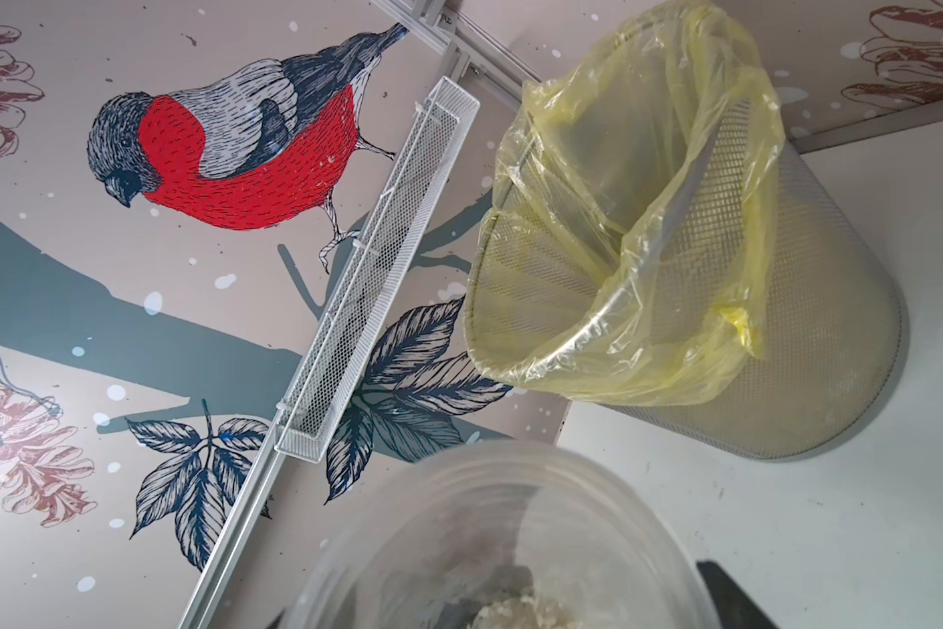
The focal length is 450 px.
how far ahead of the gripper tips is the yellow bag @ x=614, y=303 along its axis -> It's 140 mm.
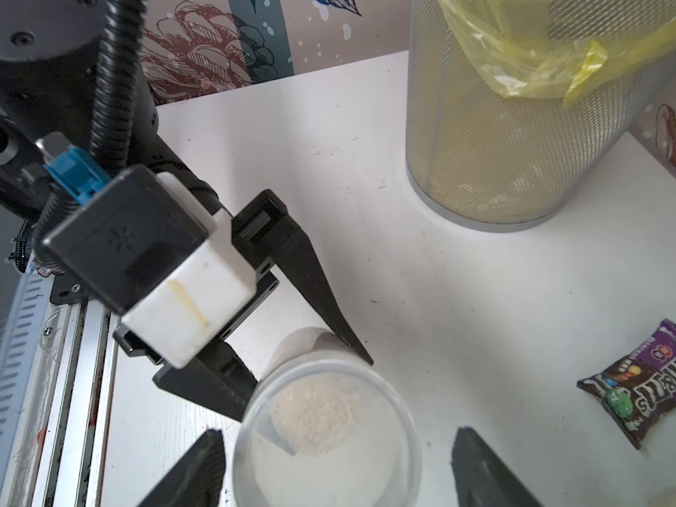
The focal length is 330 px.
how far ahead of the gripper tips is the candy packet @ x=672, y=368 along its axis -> It's 164 mm.
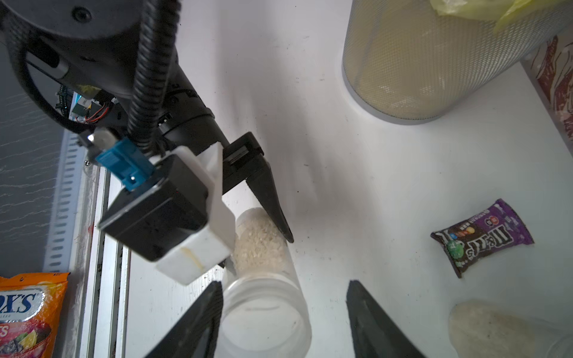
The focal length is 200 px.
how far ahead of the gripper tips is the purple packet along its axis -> It's 155 mm.
